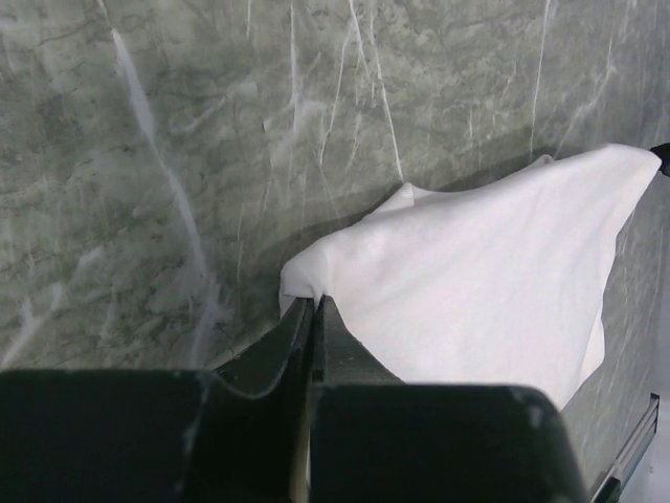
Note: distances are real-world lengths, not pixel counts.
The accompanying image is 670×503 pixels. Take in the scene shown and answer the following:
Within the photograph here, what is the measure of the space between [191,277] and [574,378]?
12.40 inches

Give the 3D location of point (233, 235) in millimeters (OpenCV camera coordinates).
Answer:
(-38, -7, 157)

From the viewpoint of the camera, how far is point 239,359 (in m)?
0.086

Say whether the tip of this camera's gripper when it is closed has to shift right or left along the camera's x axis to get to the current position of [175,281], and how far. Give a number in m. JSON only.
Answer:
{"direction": "left", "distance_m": 0.050}

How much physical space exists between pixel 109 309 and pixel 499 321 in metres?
0.207

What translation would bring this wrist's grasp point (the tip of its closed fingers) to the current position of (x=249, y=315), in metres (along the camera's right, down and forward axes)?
(-0.028, 0.007, 0.017)

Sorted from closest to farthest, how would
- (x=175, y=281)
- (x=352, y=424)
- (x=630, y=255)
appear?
(x=352, y=424)
(x=175, y=281)
(x=630, y=255)

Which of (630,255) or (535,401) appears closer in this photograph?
(535,401)

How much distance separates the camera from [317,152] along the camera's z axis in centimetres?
17.4

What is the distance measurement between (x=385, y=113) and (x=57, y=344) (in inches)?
6.36

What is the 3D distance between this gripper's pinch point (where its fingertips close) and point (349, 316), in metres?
0.023

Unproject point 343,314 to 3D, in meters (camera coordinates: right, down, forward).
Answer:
(0.004, 0.024, 0.165)

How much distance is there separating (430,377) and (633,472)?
2.181ft

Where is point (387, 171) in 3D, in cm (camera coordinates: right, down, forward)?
(2.7, -4.1, 20.2)

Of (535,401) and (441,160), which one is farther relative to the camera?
(441,160)

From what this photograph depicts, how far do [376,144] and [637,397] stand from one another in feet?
2.074

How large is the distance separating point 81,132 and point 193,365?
0.288 ft

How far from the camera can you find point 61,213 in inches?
4.76

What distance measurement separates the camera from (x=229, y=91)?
0.147 meters

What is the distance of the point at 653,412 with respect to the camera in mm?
665

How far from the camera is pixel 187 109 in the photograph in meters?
0.139

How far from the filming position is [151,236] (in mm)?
138

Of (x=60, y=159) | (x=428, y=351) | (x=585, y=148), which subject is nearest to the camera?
(x=60, y=159)

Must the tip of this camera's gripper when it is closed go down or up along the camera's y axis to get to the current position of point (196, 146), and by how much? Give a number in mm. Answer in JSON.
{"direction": "up", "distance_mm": 55}

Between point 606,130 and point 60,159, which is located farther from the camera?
point 606,130

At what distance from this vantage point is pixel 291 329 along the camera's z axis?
106 millimetres

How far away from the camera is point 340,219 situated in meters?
0.188
